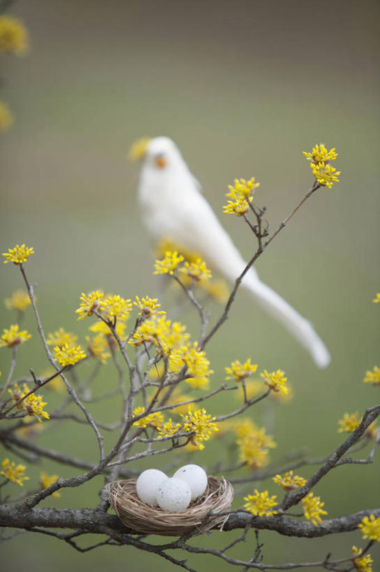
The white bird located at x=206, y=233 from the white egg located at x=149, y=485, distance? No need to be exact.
0.22 m
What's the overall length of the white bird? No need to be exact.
0.23 m
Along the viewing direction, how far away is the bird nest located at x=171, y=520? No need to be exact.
0.44 m
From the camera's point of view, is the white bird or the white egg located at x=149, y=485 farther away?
The white bird
